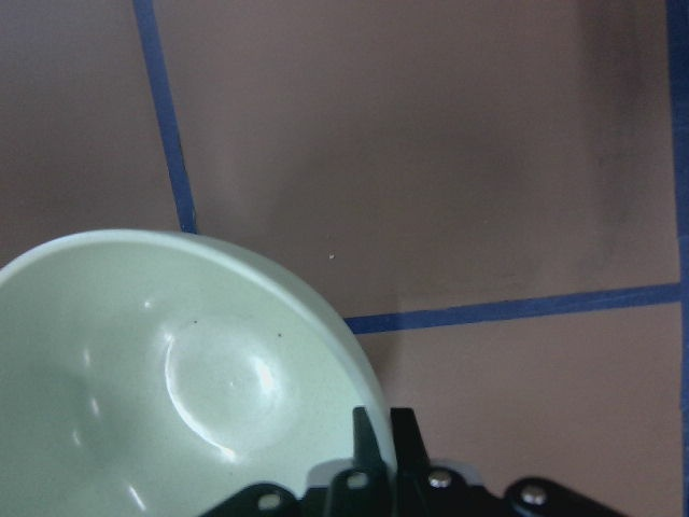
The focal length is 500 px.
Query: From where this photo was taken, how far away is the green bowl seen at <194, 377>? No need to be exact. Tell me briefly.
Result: 21 centimeters from the camera.
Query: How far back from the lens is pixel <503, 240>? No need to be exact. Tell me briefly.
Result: Maybe 25 centimeters.
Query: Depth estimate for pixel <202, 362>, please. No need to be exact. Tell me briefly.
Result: 21 centimeters from the camera.
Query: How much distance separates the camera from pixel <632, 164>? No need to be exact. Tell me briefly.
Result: I'd estimate 23 centimeters.
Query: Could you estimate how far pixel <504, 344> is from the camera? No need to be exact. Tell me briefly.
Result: It's 26 centimeters away.
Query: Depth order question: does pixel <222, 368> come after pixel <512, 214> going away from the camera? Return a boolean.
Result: False
